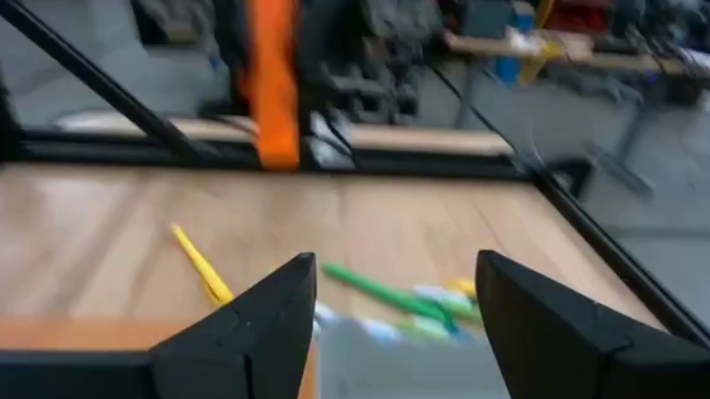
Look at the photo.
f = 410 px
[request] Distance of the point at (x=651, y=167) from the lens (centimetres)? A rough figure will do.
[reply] 284 cm
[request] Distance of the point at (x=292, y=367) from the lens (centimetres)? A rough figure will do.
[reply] 8 cm
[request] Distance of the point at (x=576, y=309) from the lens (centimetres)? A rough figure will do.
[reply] 7 cm
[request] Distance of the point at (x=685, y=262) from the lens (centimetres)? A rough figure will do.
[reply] 195 cm
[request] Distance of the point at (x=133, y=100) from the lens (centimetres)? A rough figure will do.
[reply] 49 cm
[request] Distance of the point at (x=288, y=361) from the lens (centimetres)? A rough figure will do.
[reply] 8 cm
